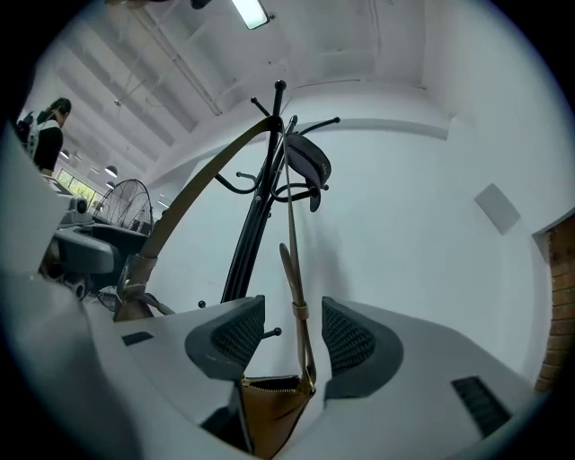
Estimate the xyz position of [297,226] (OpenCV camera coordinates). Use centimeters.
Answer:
(3.3, -1.4, 58.4)

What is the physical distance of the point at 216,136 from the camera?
132.6 centimetres

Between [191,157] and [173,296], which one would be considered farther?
[191,157]

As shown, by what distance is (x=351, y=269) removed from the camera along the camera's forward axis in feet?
1.477

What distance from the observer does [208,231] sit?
0.770 m

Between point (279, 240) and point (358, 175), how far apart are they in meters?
0.477

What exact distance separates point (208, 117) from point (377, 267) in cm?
341.1

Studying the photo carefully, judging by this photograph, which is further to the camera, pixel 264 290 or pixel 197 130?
pixel 197 130

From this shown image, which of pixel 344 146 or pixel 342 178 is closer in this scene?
pixel 342 178

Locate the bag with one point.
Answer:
[269, 408]

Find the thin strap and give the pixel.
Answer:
[292,252]

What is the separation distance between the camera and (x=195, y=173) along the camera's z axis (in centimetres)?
121.4

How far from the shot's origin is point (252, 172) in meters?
0.831

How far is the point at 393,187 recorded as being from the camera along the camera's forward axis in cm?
50.3

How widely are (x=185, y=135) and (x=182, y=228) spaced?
3.151 m

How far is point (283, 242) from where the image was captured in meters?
0.576

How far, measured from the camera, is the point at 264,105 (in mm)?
1237

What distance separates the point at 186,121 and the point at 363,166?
146.83 inches

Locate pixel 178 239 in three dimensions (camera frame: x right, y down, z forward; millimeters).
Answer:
(-866, 72, 875)
